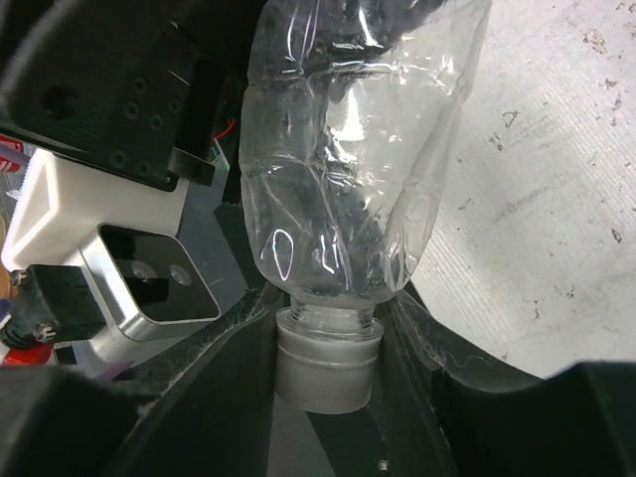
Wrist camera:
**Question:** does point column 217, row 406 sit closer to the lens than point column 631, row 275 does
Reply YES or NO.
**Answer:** YES

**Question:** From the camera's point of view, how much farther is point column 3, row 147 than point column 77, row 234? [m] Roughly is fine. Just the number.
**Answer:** 0.50

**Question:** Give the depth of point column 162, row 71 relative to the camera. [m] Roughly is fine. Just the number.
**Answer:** 0.14

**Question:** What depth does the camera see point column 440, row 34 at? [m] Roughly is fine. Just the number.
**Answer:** 0.11

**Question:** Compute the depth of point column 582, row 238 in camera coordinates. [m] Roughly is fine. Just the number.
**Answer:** 0.32

